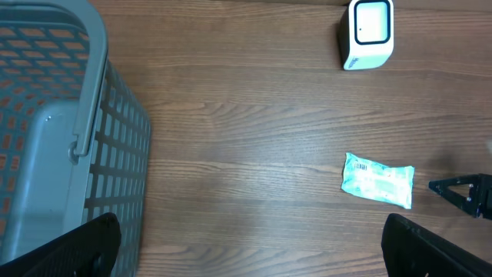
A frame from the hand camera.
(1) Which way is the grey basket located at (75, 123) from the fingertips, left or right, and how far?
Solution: Left by 6.1 inches
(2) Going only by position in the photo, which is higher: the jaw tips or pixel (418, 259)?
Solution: The jaw tips
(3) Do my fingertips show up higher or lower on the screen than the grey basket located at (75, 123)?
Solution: Lower
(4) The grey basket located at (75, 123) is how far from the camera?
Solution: Around 8.7 inches
